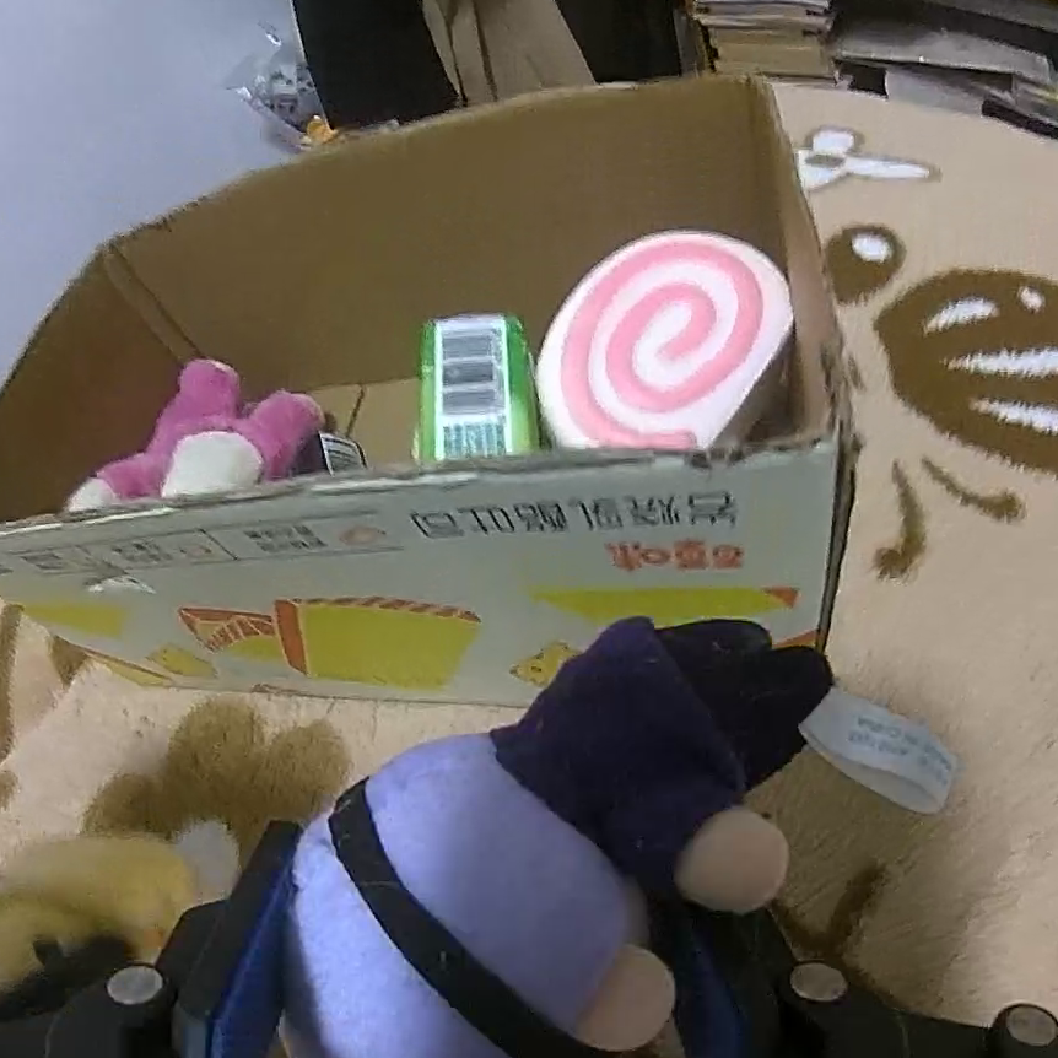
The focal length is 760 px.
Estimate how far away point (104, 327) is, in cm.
24.7
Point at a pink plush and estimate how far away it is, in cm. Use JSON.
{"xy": [208, 436], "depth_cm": 25.9}
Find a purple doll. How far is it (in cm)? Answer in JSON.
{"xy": [478, 934], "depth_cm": 8.6}
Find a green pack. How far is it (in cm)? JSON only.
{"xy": [470, 389], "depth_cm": 17.7}
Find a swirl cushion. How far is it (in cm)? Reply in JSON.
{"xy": [663, 339], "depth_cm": 17.1}
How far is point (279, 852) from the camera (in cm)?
10.8
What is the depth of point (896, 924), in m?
0.154
